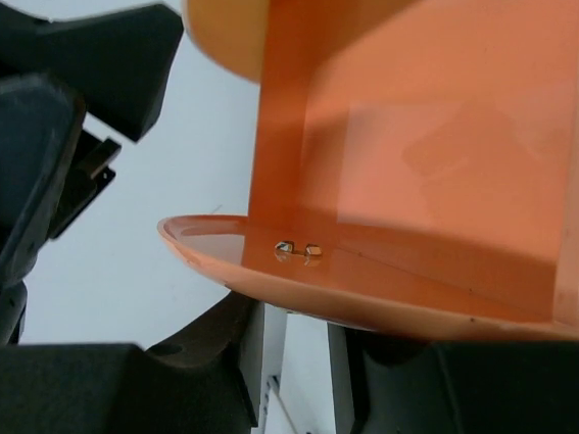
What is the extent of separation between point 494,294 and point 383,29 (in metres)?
0.111

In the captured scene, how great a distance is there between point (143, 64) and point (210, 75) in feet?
2.050

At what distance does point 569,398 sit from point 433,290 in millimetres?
86

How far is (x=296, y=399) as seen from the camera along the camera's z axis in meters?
0.722

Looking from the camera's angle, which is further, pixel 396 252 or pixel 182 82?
pixel 182 82

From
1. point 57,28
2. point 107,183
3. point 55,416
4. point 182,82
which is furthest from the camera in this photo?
point 182,82

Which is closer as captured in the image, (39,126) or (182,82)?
(39,126)

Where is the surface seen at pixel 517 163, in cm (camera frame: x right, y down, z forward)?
(5.9, -1.4, 10.2)

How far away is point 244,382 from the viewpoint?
8.1 cm

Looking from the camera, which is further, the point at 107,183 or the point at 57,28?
the point at 107,183

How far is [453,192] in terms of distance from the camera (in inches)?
4.82

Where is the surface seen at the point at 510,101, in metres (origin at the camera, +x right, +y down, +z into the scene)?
(0.059, -0.031, 0.104)

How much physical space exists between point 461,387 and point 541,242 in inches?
3.03

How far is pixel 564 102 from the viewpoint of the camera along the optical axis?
0.293 feet

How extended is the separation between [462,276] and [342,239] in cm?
6.9

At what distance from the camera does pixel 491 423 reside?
3.0cm

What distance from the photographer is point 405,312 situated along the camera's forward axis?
66mm

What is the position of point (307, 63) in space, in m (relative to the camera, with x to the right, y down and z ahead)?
(0.010, -0.084, 0.220)

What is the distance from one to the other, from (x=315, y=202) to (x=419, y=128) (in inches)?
3.20

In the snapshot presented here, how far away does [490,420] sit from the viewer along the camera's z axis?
0.030 m

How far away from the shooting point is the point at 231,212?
823mm

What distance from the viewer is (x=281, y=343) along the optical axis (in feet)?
2.955

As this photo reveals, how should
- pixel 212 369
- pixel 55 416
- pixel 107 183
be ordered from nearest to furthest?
pixel 55 416, pixel 212 369, pixel 107 183
